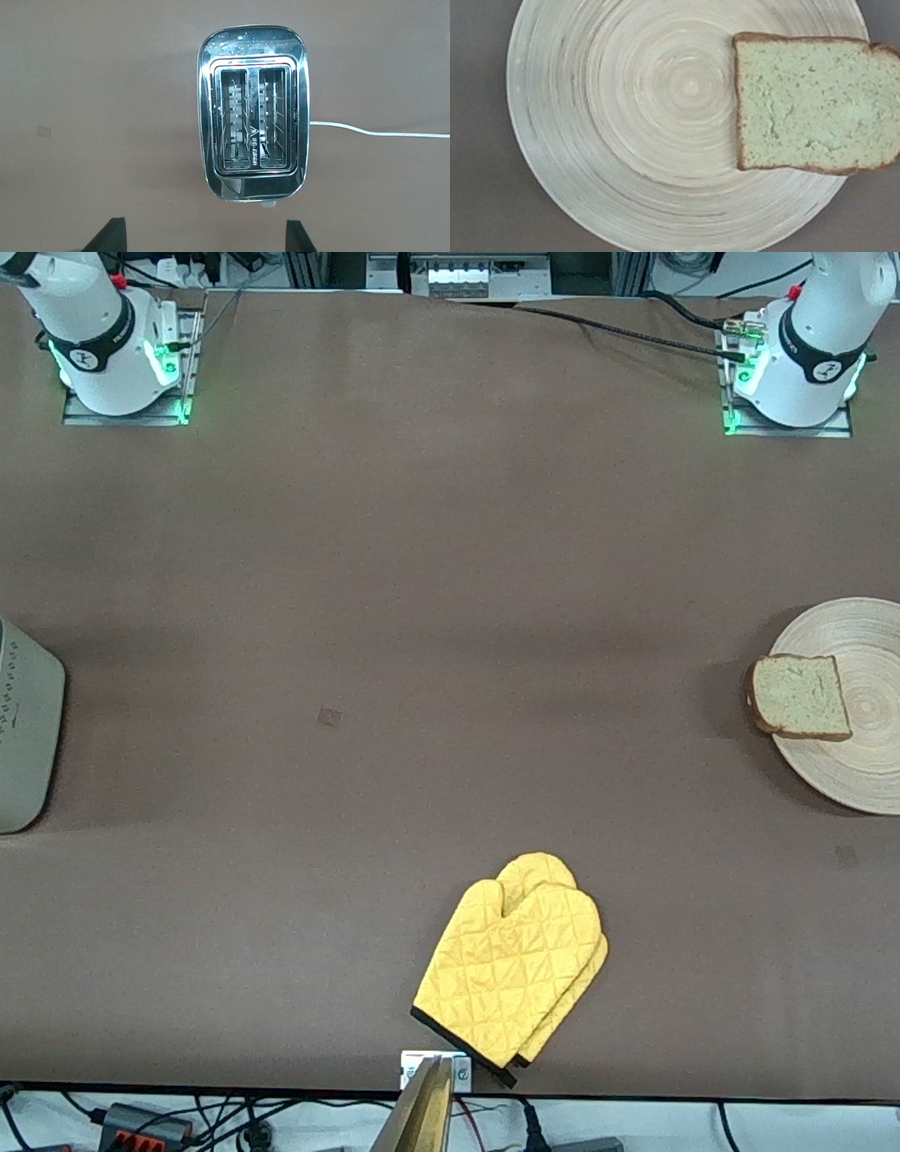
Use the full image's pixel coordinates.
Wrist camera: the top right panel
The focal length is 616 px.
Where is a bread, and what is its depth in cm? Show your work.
Pixel: (823, 103)
Edges: (819, 171), (825, 36)
Size in the image = sqrt((825 - 819)^2 + (171 - 36)^2) = 135 px
True size: about 10.9 cm
Depth = focal length * true size / size in the image = 616 * 10.9 / 135 = 49.7 cm
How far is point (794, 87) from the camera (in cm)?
49.4
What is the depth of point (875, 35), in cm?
52.7
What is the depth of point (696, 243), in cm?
53.5
